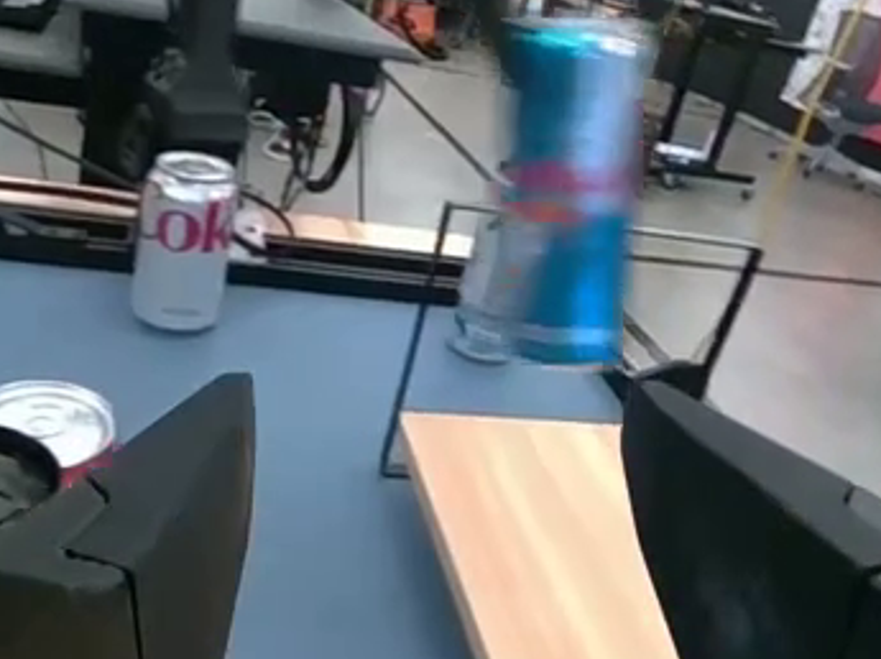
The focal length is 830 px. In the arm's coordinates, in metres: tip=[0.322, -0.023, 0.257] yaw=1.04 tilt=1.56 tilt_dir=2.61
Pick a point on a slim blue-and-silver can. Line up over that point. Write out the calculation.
Slim blue-and-silver can: at (575, 185)
Going straight down, the gripper lands: below the picture
Offset right in the picture: about 0.072 m
Offset up in the picture: about 0.216 m
Picture right, in the arm's axes = (cos(yaw), sin(yaw)) = (cos(1.04), sin(1.04)) = (0.506, 0.862)
Picture up, in the arm's axes = (-sin(yaw), cos(yaw)) = (-0.862, 0.506)
Move = offset right * picture right + offset up * picture up = 0.072 * (0.506, 0.862) + 0.216 * (-0.862, 0.506) = (-0.150, 0.171) m
New position = tip + move = (0.322, -0.023) + (-0.150, 0.171) = (0.172, 0.148) m
Length of the move = sqrt((-0.150)^2 + 0.171^2) = 0.227 m
Lined up before the move (within 0.02 m)? 0.227 >= 0.02, so no
